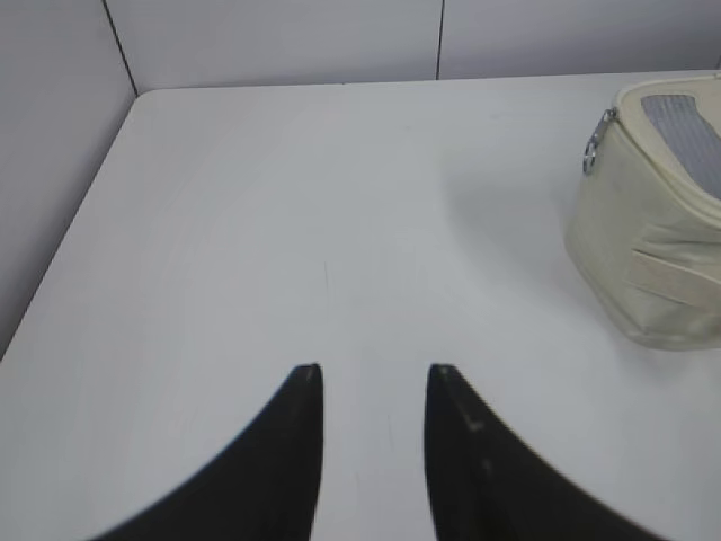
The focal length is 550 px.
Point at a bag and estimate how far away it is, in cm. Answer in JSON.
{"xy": [653, 225], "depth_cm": 34.7}
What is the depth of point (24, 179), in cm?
50.1
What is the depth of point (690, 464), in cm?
35.7
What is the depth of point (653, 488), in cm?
34.7
